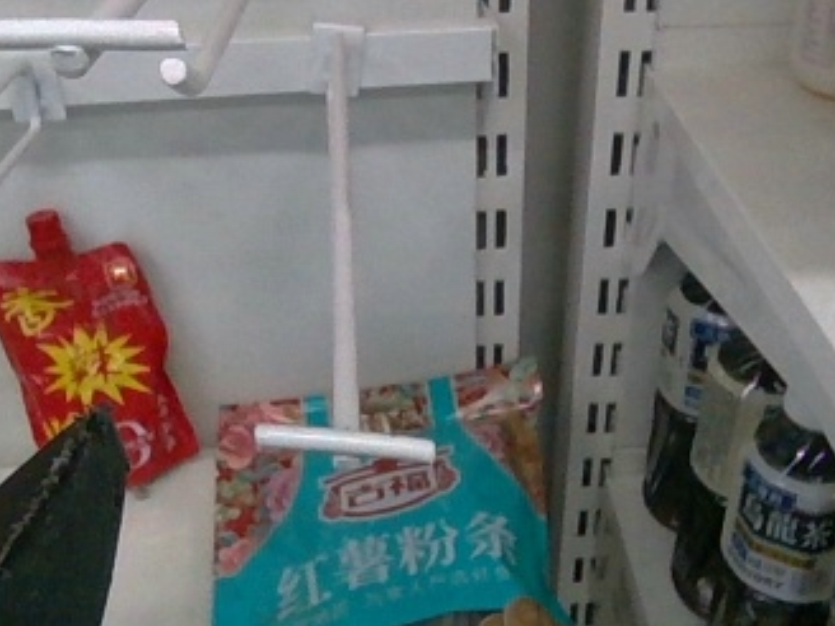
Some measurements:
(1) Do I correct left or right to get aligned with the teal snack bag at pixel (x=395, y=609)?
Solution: Left.
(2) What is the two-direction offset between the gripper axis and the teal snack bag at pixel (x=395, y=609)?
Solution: 32 millimeters to the left / 332 millimeters down.
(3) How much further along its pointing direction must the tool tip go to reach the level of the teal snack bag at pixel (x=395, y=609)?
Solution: 249 millimeters.
